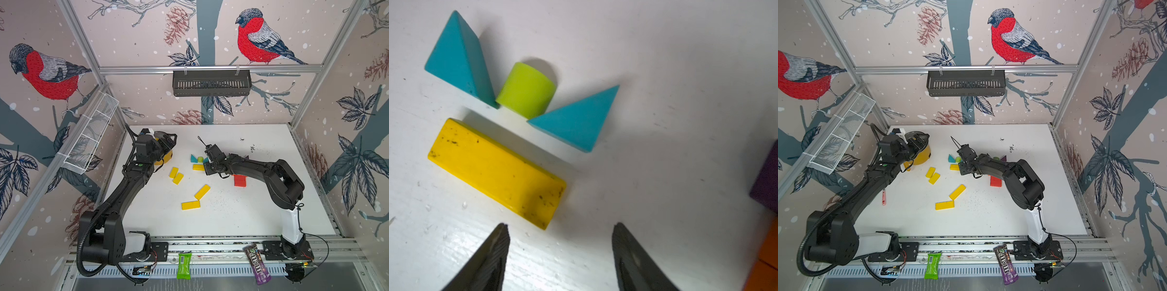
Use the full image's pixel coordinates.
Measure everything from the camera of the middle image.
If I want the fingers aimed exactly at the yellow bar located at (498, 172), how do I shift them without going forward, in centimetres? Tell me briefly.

The offset is 4.1 cm left and 1.5 cm up.

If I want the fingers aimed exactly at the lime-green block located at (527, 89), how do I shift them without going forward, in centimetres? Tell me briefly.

The offset is 2.3 cm left and 6.0 cm up.

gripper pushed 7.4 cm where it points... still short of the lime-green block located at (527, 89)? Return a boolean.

false

